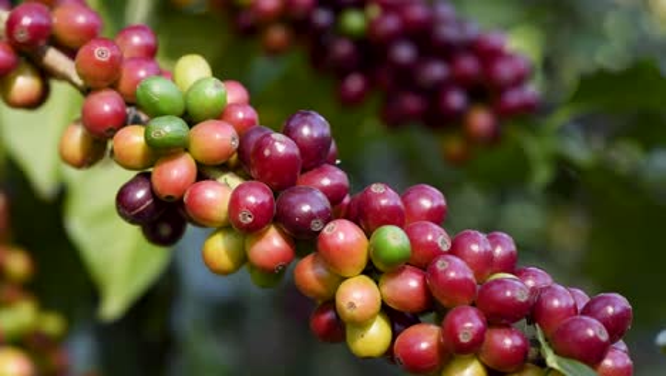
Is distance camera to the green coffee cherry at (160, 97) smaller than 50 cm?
yes
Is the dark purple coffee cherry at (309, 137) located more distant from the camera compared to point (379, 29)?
no
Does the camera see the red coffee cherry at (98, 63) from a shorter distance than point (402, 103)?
yes
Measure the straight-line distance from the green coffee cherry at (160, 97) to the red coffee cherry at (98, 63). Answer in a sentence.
A string stretched from the green coffee cherry at (160, 97) to the red coffee cherry at (98, 63) would measure 22 mm.
